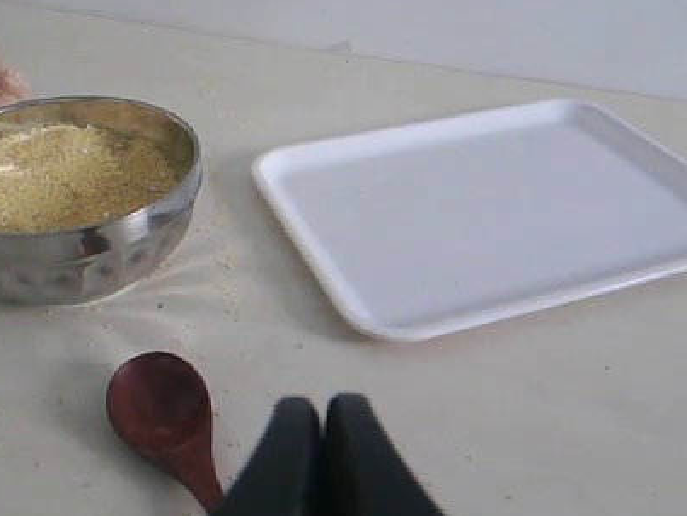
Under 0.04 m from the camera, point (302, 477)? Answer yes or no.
no
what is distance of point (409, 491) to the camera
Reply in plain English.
Point (409, 491) appears at a camera distance of 0.090 m.
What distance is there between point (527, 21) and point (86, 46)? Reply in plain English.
The real-world distance between point (527, 21) and point (86, 46) is approximately 0.361 m.
